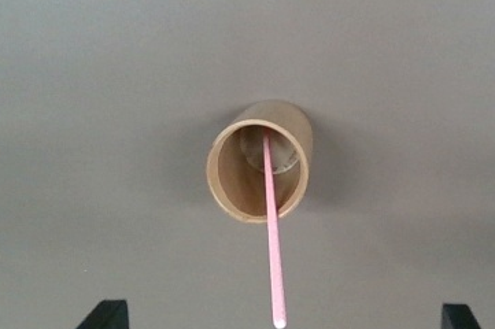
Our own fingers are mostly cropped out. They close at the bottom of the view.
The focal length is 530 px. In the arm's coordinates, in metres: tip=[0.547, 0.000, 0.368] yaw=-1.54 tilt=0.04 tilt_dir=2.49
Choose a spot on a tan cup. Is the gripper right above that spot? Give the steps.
Tan cup: at (235, 163)
Spot straight below the gripper: (319, 128)
Error right in the image ≈ -0.076 m
Error up in the image ≈ -0.023 m
Image right, in the arm's axes = (cos(yaw), sin(yaw)) = (cos(-1.54), sin(-1.54)) = (0.031, -1.000)
Image up, in the arm's axes = (-sin(yaw), cos(yaw)) = (1.000, 0.031)
Move = error right * image right + error up * image up = -0.076 * (0.031, -1.000) + (-0.023) * (1.000, 0.031) = (-0.025, 0.075) m
New position = tip + move = (0.547, 0.000) + (-0.025, 0.075) = (0.522, 0.075) m
Distance to move = sqrt((-0.025)^2 + 0.075^2) = 0.079 m
Lined up (within 0.02 m)? 0.079 >= 0.02, so no
